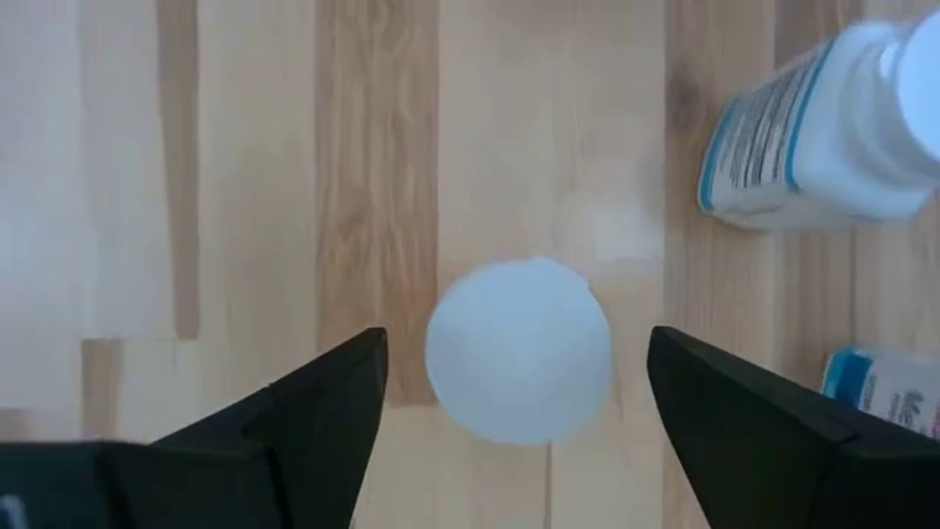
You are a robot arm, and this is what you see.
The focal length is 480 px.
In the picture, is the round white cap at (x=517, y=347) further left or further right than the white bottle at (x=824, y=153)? left
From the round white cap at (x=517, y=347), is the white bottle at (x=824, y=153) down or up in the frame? up
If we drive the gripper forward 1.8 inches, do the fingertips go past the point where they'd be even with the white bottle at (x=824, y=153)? yes
